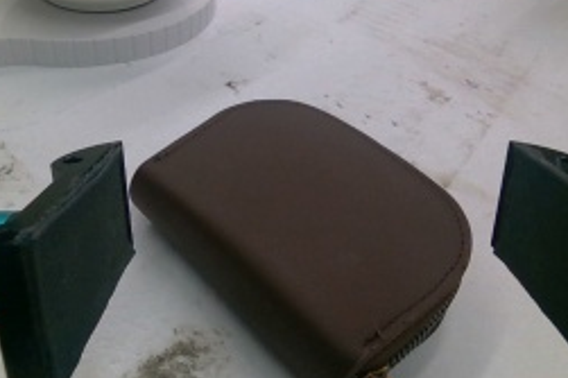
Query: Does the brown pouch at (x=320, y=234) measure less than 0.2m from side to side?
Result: Yes.
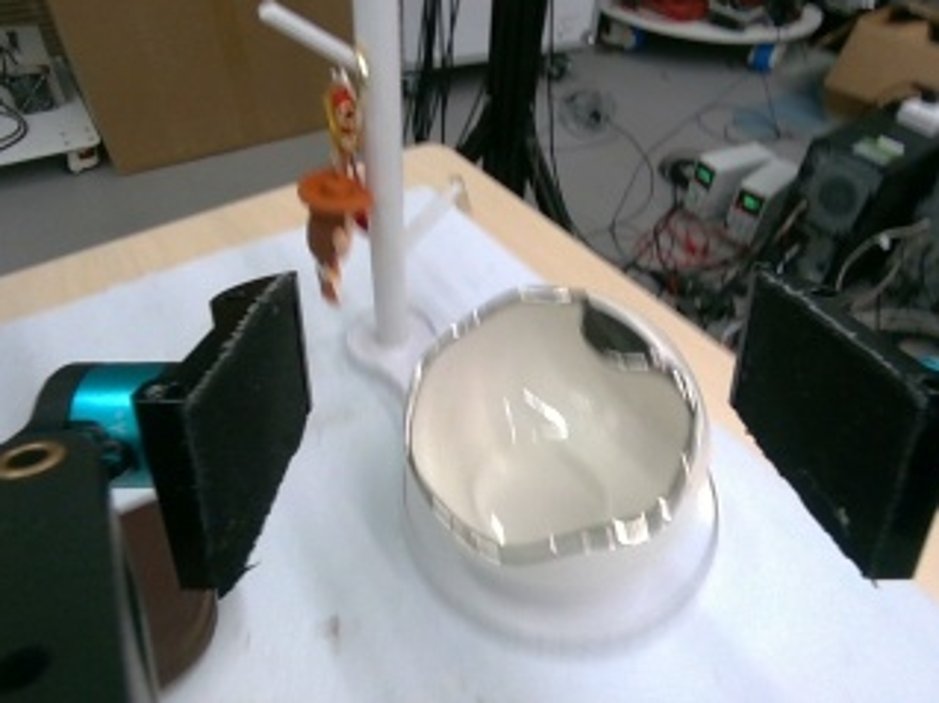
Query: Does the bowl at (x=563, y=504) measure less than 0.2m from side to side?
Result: Yes.
